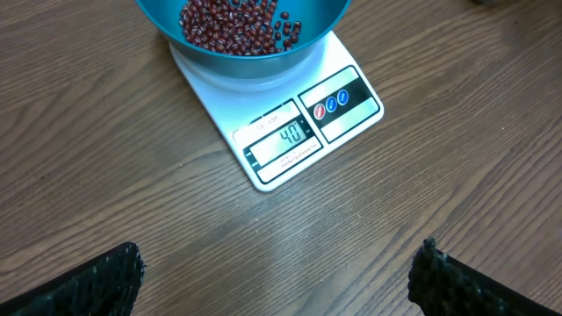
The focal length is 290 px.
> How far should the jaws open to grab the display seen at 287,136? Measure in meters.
0.020 m
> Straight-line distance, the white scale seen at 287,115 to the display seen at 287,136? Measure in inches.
0.8 in
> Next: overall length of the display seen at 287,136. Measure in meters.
0.050 m
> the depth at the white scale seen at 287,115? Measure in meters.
0.268 m
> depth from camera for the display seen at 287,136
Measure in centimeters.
26.5 cm
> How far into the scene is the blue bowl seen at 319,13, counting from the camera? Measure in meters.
0.257 m
